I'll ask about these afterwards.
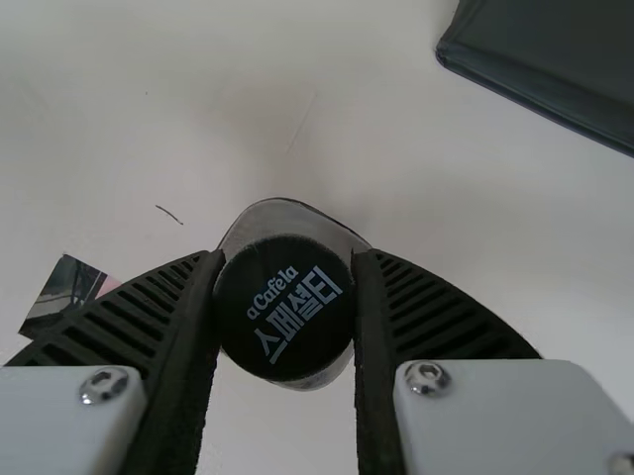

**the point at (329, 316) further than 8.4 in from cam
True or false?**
False

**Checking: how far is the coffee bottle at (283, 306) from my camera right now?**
3.7 in or so.

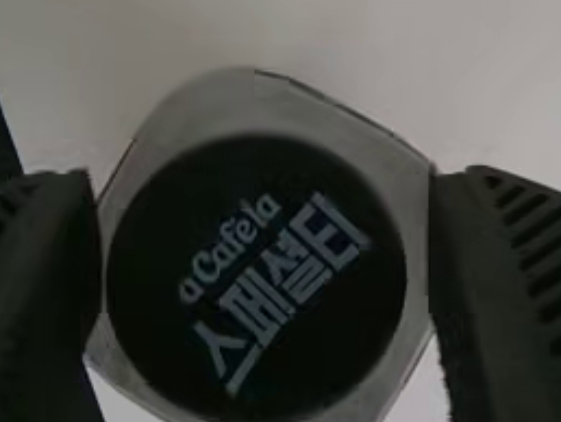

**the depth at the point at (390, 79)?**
Depth: 10.8 in.

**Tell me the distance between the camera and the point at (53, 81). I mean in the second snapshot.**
Estimated at 10.9 in.

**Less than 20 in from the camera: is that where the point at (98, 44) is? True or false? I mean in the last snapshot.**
True

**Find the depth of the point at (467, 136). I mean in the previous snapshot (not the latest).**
Its depth is about 10.9 in.

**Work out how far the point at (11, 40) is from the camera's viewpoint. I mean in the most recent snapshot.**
Roughly 10.9 in from the viewpoint.

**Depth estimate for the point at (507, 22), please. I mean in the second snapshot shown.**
10.8 in or so.

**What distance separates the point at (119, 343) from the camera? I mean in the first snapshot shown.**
That's 3.0 in.

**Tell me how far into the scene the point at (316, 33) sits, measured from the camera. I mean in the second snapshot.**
About 10.9 in from the camera.

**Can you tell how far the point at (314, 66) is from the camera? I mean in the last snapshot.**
10.8 in or so.

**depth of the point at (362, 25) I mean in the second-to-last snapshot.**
The camera is 11.0 in from the point at (362, 25).

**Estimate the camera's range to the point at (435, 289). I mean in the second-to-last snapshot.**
Around 3.7 in.

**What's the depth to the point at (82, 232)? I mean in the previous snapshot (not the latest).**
Looks like 10.2 in.

